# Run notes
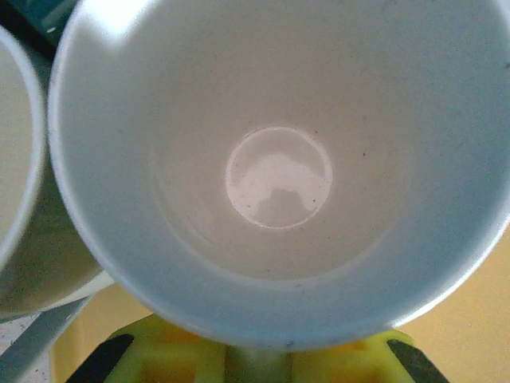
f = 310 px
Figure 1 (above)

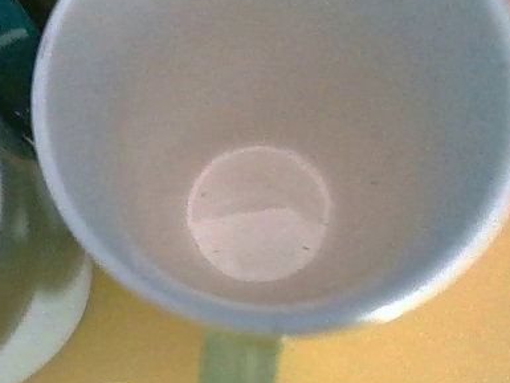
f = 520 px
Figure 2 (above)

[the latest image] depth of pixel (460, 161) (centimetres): 9
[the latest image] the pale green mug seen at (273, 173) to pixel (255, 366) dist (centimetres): 10
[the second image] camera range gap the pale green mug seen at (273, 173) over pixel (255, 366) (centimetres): 9
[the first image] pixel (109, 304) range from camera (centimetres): 16
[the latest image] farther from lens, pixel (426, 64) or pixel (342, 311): pixel (426, 64)
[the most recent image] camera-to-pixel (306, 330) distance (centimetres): 7
